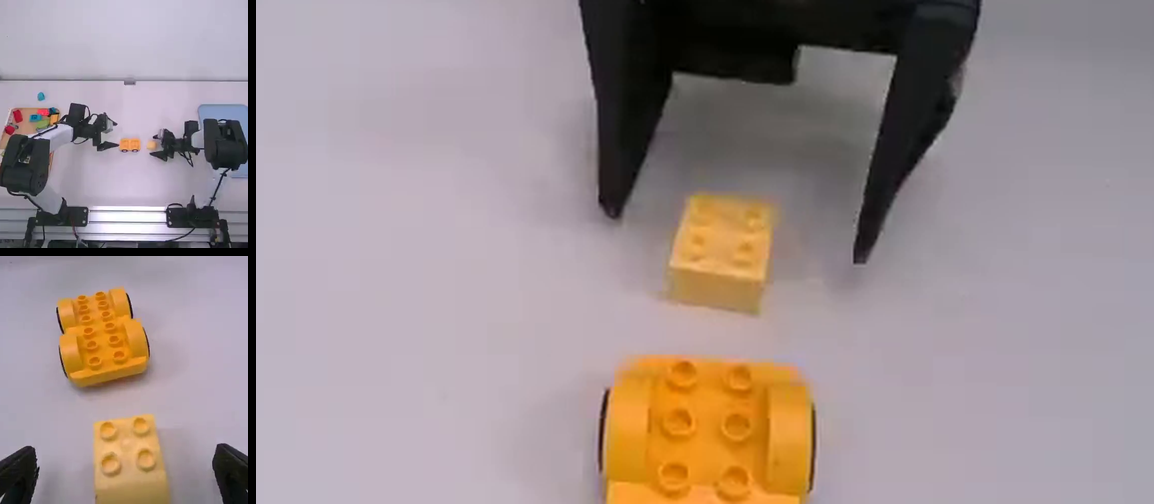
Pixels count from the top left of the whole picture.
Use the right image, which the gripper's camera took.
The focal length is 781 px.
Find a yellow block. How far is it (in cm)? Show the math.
Position in the image: (721, 253)
Opposite edges: (712, 308), (731, 195)
Size in pixels = √((731 - 712)² + (308 - 195)²) = 115 px
True size ≈ 4.1 cm
Distance from the camera = focal length × true size / size in pixels = 781 × 4.1 / 115 = 27.8 cm
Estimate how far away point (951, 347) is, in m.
0.26
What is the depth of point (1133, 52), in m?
0.36
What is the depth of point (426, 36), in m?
0.37
